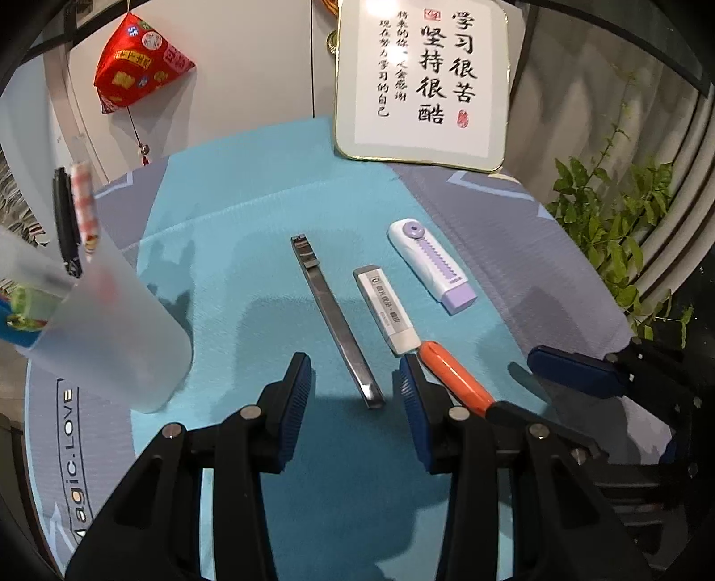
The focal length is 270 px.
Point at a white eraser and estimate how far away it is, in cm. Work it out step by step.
Position in the image: (387, 309)
Edges: (373, 316), (400, 302)
Apparent span = √((400 − 373)² + (316 − 302)²) = 30 px
Actual span ≈ 1.7 cm
Distance from the camera = focal length × actual span ÷ apparent span = 270 × 1.7 ÷ 30 = 15.3 cm
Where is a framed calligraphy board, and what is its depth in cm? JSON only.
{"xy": [422, 80], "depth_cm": 21.4}
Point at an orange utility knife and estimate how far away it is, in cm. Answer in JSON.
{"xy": [455, 374], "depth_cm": 13.3}
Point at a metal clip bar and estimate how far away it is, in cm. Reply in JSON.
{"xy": [335, 318], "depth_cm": 15.6}
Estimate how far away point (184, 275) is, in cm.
17.3
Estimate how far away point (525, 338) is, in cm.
15.7
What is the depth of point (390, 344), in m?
0.148
